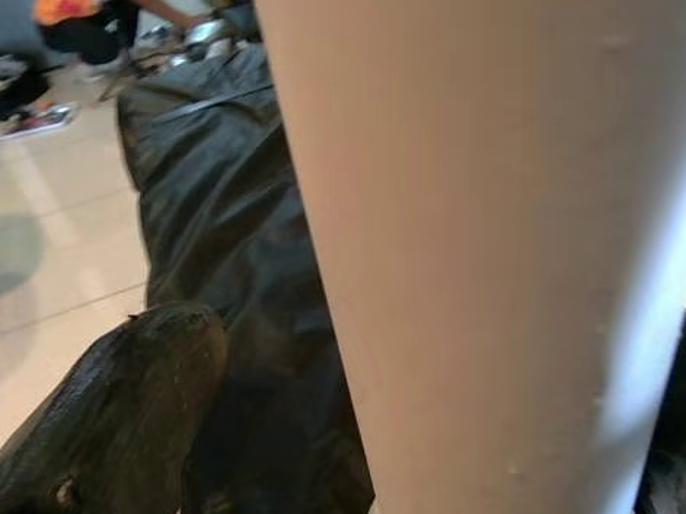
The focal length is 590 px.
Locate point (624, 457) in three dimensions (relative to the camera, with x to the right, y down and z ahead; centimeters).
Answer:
(3.2, 2.3, 6.6)

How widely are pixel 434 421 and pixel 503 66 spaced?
0.119ft

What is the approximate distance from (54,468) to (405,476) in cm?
3.8

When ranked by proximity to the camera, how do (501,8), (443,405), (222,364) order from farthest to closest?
1. (222,364)
2. (443,405)
3. (501,8)

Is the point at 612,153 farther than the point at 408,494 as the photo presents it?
No

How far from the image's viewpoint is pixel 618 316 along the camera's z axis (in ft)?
0.177

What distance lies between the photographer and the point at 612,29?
40 mm

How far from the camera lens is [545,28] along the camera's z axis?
0.129ft

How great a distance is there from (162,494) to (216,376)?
23mm

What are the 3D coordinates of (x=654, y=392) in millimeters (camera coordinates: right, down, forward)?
(34, 15, 63)

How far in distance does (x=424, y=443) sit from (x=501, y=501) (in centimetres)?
1.1

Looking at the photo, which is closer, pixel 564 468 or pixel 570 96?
pixel 570 96

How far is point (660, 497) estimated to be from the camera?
72 mm

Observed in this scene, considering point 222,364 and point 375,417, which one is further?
point 222,364

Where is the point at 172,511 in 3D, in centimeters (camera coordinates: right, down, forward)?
(-2.3, 3.4, 7.8)

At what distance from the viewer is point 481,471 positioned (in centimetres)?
6.2

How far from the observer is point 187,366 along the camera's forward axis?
8.5 centimetres

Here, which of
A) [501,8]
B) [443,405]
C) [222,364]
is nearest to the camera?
[501,8]

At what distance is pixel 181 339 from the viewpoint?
8.5cm

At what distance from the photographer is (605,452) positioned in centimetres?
6.3

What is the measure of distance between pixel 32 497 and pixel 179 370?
0.085ft

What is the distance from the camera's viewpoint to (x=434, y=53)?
0.041 metres
